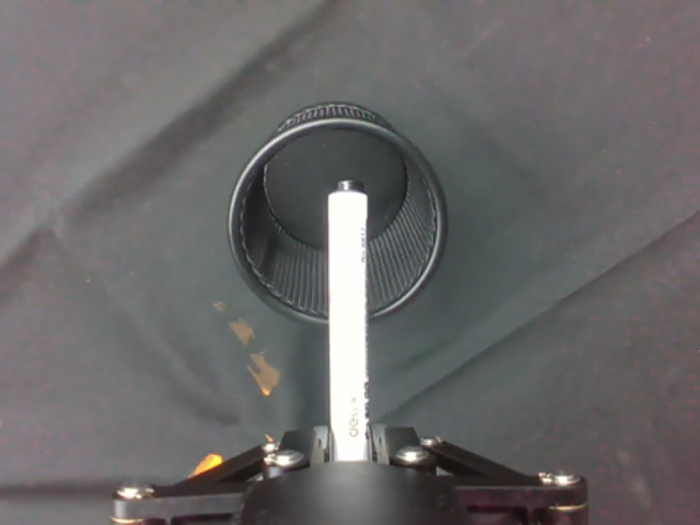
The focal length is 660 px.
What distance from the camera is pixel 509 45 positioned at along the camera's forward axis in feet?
1.10

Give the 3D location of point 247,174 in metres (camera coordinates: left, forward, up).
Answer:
(0.040, 0.257, 0.034)

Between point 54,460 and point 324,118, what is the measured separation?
0.28m

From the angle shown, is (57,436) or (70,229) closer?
(70,229)

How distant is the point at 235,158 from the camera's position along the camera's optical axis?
0.35 meters

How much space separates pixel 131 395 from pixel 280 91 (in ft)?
0.65

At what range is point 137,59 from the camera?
1.093 ft

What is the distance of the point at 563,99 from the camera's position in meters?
0.35

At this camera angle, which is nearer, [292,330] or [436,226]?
[436,226]

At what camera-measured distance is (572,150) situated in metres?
0.35

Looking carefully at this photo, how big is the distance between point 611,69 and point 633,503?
0.902 feet

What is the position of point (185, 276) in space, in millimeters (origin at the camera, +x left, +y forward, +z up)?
(91, 369, -8)

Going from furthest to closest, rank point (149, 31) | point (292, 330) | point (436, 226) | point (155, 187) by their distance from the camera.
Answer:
1. point (292, 330)
2. point (155, 187)
3. point (149, 31)
4. point (436, 226)

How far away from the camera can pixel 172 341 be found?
381 mm

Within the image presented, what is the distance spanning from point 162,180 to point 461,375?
20.5cm

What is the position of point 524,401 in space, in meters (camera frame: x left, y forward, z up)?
(-0.106, 0.401, -0.085)

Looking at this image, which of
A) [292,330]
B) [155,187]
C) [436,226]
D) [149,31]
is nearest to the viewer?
[436,226]

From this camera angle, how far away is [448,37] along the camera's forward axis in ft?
1.10

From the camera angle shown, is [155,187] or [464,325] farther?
[464,325]

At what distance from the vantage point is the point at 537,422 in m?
0.41

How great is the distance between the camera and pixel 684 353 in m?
0.40

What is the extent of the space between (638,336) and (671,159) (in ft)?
0.34

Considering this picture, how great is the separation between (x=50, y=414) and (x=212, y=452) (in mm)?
96
